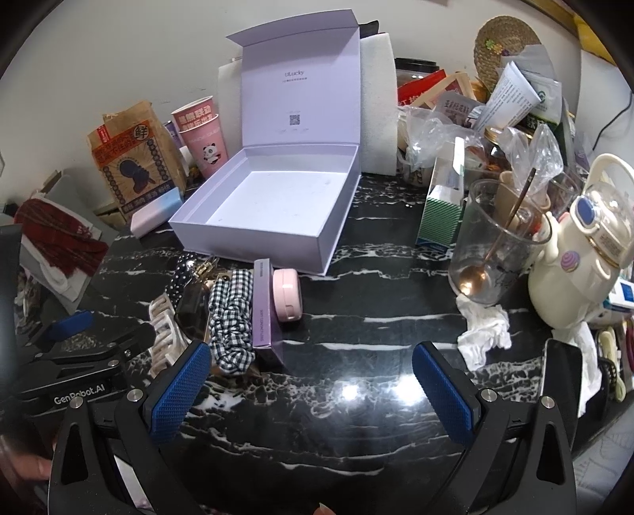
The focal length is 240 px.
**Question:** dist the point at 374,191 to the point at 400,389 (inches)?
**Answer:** Around 11.4 in.

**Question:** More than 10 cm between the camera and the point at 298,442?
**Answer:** Yep.

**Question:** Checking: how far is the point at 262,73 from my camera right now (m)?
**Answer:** Around 0.329 m.

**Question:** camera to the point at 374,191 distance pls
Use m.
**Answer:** Around 0.361 m.

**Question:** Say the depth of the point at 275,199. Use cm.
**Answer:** Around 37.6 cm.

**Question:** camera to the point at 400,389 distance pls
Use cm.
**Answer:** Around 18.4 cm.

